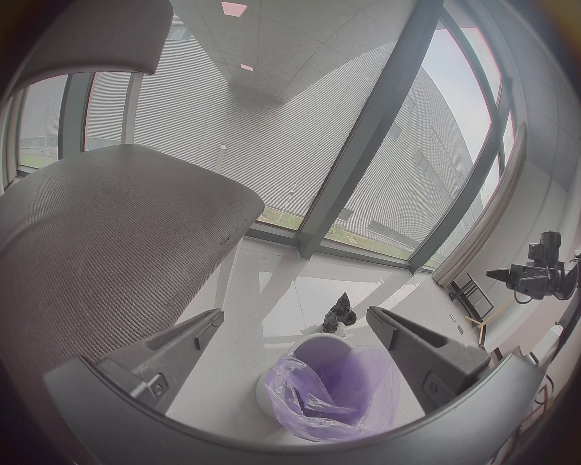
From the camera, how far is pixel column 323, row 208, in centimetres?
The estimated depth of pixel column 323, row 208 from the camera is 74.2 cm.
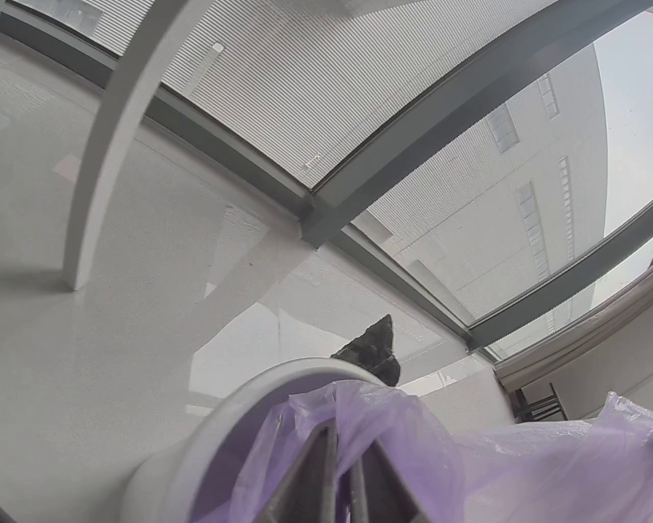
From the camera, how far is pixel column 558, row 234, in centimetres?
The estimated depth of pixel column 558, row 234 from the camera is 100.1 cm.
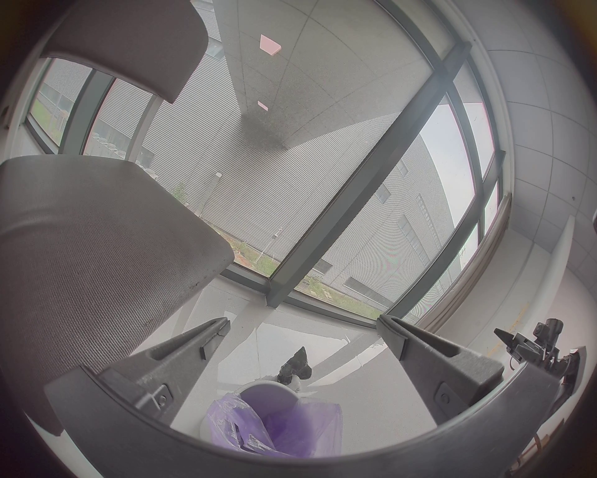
From the camera, how far is pixel column 372, row 279, in centimetres?
The estimated depth of pixel column 372, row 279 from the camera is 112.7 cm.
